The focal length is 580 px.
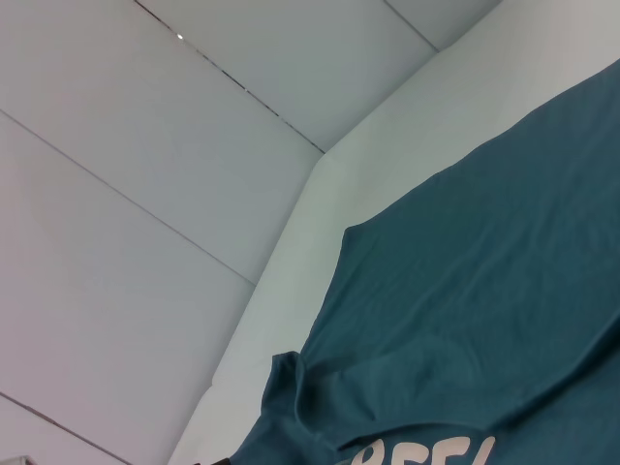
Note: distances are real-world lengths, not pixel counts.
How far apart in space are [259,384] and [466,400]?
1.362ft

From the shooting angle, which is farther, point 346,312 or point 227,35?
point 227,35

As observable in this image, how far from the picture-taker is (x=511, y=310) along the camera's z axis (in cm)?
44.3

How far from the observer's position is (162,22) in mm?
1160

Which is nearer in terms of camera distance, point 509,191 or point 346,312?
point 509,191

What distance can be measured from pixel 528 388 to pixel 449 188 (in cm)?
32.7

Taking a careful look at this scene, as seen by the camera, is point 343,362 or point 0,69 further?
point 0,69

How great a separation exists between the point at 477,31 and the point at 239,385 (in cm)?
65.6

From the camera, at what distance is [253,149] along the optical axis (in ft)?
3.954

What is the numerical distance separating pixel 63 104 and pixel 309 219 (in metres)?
0.472

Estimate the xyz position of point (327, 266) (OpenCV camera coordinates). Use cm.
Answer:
(1.7, 4.6, 84.7)

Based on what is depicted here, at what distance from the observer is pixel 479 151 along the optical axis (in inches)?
25.96

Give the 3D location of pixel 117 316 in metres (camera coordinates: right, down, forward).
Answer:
(-0.320, 0.131, 0.951)

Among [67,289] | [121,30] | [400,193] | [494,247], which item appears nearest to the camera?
[494,247]

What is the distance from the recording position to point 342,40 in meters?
1.061

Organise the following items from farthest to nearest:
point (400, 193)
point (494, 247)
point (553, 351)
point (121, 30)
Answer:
1. point (121, 30)
2. point (400, 193)
3. point (494, 247)
4. point (553, 351)

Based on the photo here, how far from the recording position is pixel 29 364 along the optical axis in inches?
33.76

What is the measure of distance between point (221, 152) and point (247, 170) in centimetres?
6.3

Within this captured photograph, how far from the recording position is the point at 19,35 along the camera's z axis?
3.345 ft

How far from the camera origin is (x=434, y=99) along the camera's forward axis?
2.975 feet

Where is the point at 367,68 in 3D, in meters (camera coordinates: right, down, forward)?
(0.096, -0.310, 1.091)

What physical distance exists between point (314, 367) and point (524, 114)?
0.357 meters

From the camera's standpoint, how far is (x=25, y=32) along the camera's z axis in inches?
40.38
